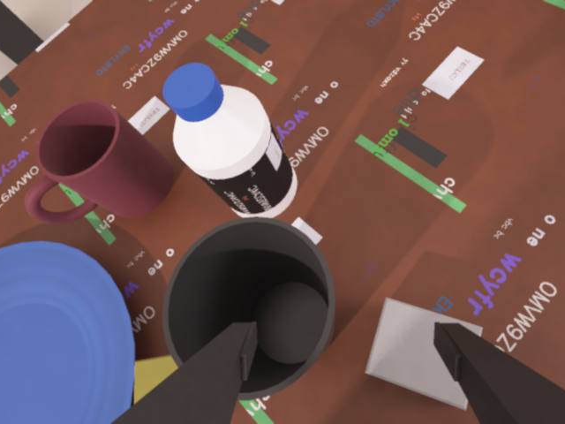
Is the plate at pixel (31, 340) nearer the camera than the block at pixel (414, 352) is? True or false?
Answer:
False
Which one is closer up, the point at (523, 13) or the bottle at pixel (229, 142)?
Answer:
The bottle at pixel (229, 142)
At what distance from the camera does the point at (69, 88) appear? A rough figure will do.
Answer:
About 437 mm
